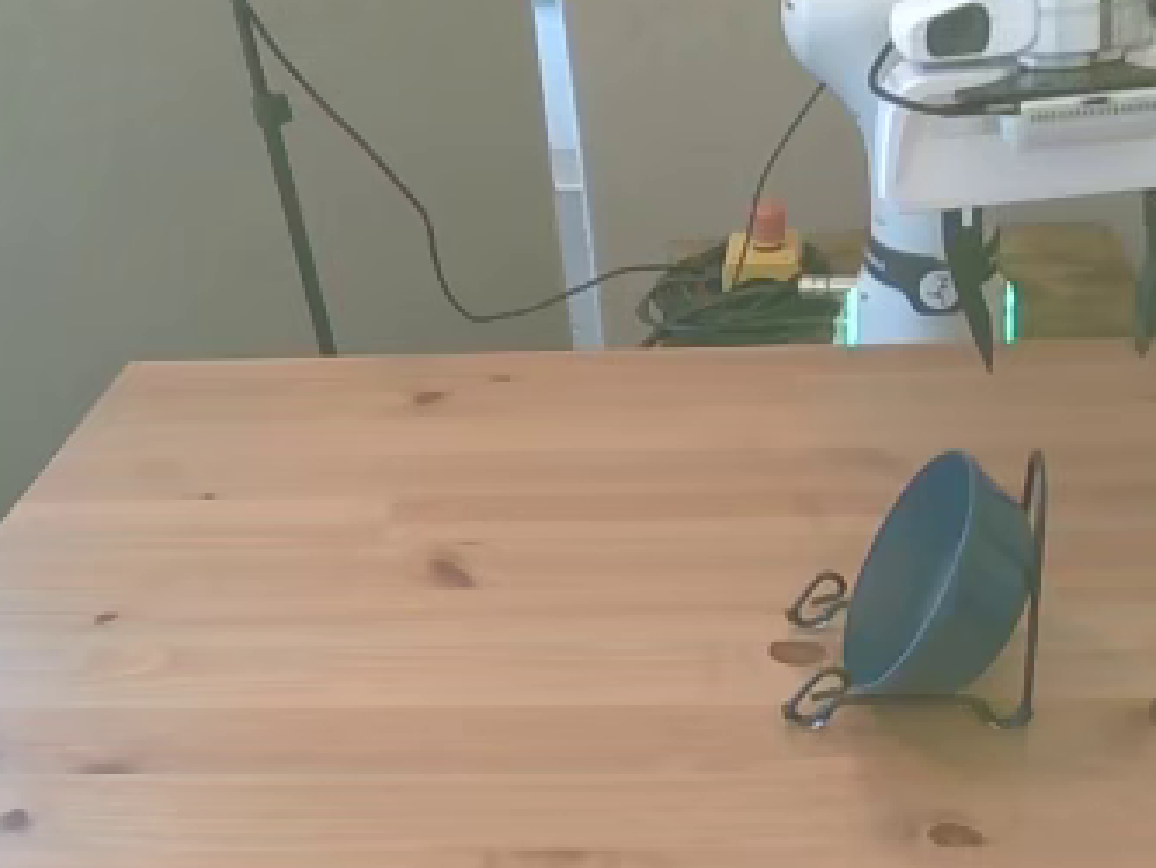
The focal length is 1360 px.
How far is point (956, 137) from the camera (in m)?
0.694
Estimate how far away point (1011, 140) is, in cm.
69.5
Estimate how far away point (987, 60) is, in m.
0.661
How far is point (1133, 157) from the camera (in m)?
0.698
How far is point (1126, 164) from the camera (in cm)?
70.0
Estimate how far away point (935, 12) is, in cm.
66.6
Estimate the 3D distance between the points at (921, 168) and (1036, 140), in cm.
5.9
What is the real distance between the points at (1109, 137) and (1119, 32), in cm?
6.0
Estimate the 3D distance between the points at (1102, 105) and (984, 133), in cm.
6.1
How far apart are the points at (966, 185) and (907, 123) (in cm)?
4.7
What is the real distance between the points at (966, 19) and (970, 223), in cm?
11.2
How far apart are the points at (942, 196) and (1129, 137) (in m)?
0.098
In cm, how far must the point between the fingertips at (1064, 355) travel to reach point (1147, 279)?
6.3
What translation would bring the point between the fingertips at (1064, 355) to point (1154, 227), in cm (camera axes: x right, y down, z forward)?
3.7, -6.5, -4.5
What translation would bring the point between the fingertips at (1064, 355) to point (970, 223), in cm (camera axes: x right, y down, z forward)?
-6.1, -6.7, -4.6
